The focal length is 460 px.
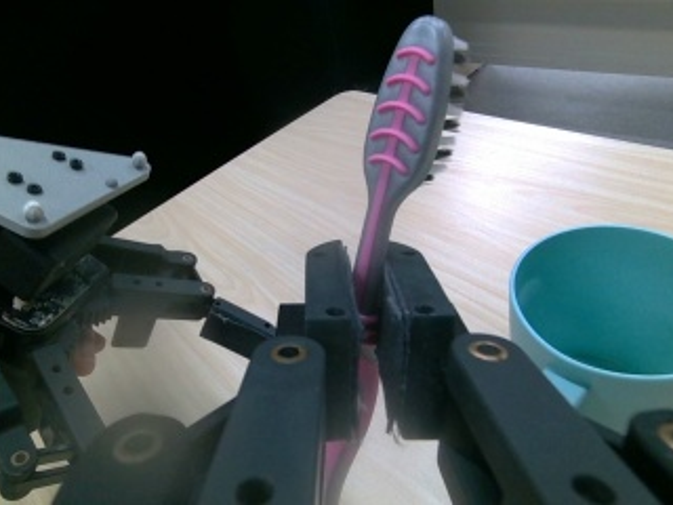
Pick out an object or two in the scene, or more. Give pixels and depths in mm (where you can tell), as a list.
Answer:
- empty mug [634,304]: 237 mm
- toothbrush [398,148]

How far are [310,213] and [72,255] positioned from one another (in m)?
0.310

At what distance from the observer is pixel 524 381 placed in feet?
0.210

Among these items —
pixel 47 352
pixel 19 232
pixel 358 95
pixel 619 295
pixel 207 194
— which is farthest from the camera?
pixel 358 95

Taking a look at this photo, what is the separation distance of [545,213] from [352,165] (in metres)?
0.216

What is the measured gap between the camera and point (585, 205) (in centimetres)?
38.5

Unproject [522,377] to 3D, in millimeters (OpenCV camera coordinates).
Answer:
(26, 18, 65)

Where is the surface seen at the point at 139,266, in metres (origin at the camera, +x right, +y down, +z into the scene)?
(-0.097, 0.007, 0.220)

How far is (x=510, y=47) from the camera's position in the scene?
4.941 ft

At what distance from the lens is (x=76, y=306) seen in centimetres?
18.5

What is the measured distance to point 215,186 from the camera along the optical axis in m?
0.556

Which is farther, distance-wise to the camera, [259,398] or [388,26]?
[388,26]

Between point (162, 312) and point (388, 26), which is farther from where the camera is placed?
point (388, 26)

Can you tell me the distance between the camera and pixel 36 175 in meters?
0.151

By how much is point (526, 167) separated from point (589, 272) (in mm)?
230

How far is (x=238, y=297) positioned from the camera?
396mm

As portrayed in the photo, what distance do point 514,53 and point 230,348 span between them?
1.586 meters

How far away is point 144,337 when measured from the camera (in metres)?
0.225
